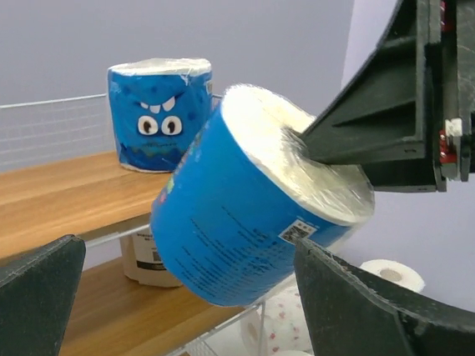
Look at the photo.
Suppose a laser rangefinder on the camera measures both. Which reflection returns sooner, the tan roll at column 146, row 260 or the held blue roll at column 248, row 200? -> the held blue roll
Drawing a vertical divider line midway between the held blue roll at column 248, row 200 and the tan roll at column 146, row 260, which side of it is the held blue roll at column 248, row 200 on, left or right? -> right
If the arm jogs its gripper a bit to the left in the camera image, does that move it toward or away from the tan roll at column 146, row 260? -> toward
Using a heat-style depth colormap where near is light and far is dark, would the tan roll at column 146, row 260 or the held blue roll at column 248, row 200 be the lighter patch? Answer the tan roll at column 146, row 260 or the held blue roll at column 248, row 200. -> the held blue roll
